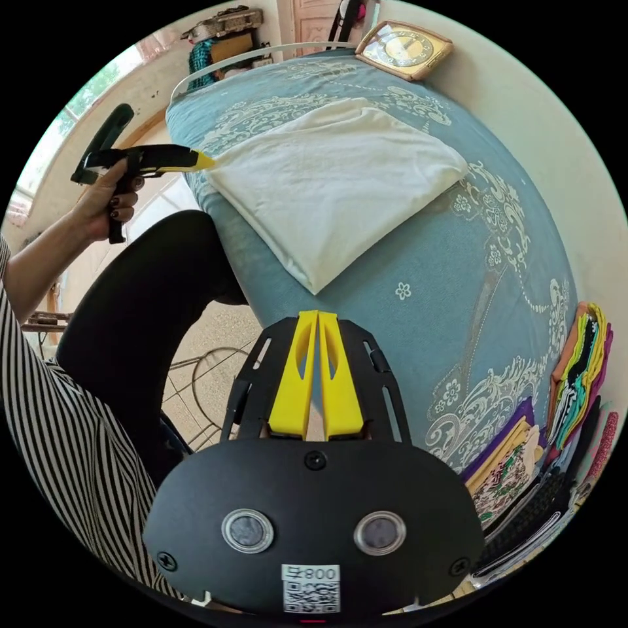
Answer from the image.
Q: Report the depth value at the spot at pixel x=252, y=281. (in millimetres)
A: 295 millimetres
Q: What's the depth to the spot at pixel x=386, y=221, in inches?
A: 11.5 inches
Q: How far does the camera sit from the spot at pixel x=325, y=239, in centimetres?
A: 27.8 centimetres
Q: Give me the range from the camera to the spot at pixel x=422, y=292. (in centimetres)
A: 30.1 centimetres
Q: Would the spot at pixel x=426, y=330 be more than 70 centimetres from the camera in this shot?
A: nope
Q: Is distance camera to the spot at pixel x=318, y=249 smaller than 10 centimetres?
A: nope
